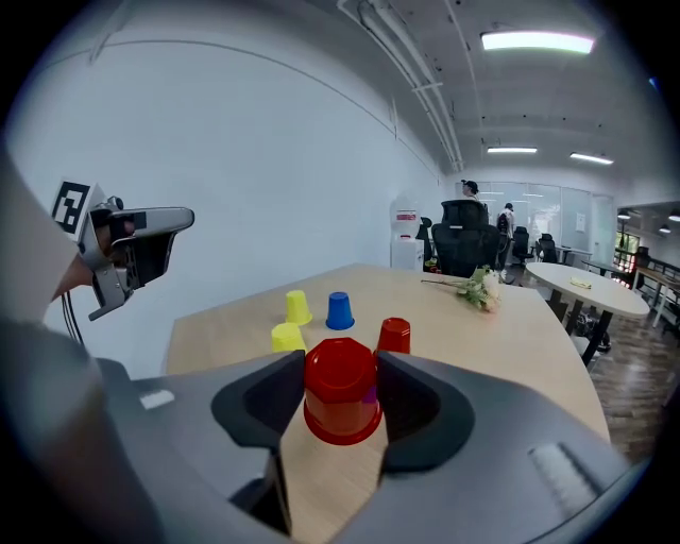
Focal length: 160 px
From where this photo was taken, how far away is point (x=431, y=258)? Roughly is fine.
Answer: 214 centimetres
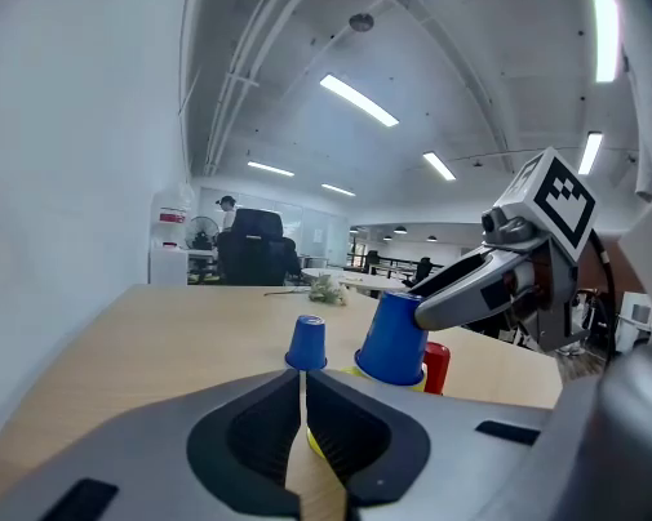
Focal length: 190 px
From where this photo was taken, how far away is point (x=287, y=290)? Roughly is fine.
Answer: 84 centimetres
